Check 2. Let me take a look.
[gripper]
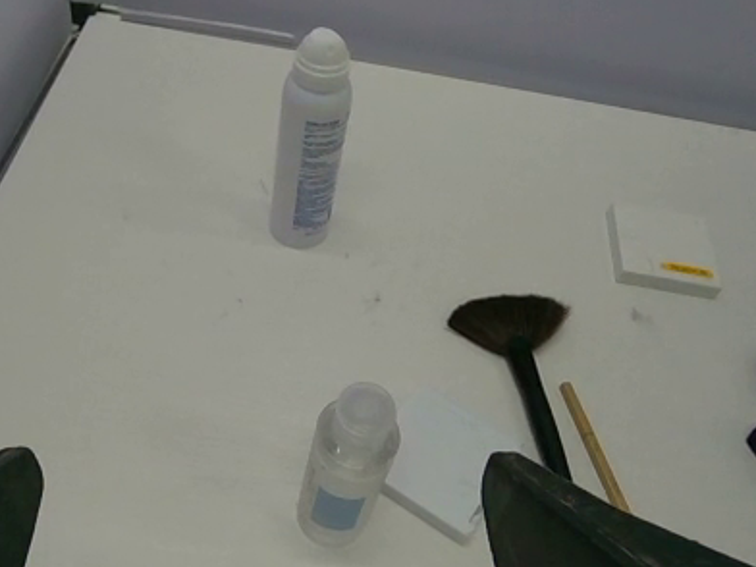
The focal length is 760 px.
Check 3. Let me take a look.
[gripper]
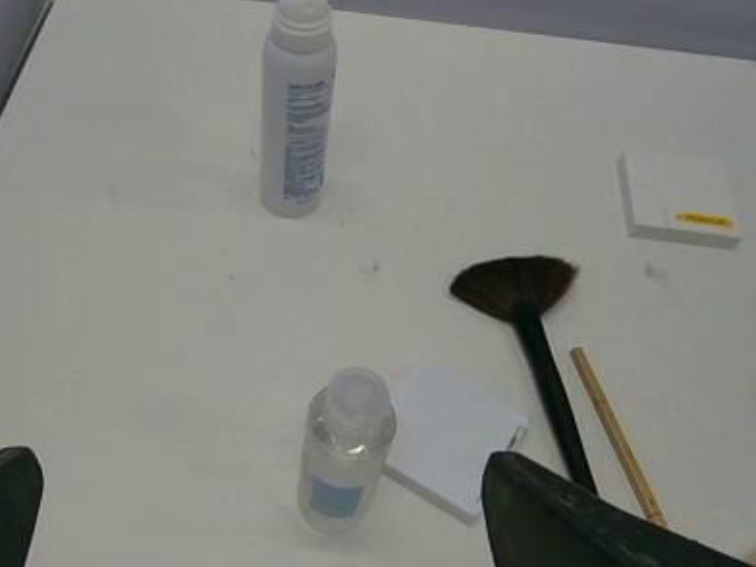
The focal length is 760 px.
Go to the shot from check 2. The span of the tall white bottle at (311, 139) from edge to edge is 4.1 cm.
